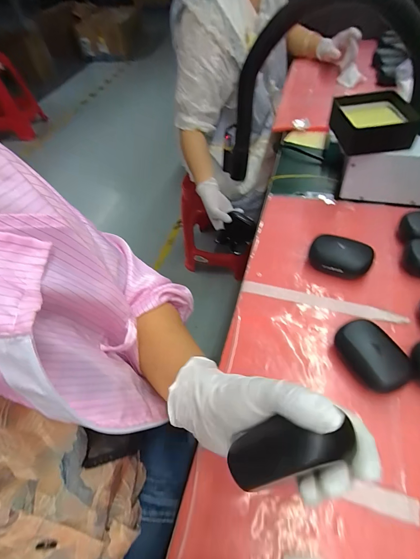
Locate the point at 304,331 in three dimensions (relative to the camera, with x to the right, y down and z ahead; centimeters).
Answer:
(12.0, 6.8, 35.1)

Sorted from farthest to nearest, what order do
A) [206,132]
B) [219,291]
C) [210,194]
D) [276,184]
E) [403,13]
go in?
[219,291]
[206,132]
[210,194]
[276,184]
[403,13]

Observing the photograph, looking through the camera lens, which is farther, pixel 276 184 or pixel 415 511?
pixel 276 184

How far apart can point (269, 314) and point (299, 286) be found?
6.6cm

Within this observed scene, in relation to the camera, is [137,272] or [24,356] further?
[137,272]

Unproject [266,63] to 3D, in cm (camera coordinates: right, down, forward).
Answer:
(18.3, -66.6, 95.6)

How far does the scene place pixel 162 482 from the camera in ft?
1.031

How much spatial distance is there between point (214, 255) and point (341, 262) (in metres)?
0.971

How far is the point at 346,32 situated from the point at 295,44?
0.322m

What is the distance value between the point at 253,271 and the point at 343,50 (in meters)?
0.767

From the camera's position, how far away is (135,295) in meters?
0.310

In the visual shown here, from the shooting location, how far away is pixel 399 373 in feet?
0.914

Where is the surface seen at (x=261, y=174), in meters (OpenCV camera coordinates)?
(0.178, -0.342, 0.987)

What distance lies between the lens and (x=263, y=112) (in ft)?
3.163

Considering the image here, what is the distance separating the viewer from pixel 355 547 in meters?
0.217

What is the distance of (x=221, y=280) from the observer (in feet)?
4.560

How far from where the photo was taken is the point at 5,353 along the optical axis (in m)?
0.138

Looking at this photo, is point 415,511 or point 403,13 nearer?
point 415,511

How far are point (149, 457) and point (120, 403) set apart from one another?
0.149 metres

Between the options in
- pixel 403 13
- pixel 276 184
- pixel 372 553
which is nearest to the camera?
pixel 372 553

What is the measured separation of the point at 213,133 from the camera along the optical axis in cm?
89.5

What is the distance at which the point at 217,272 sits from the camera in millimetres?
1416

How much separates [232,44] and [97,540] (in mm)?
957
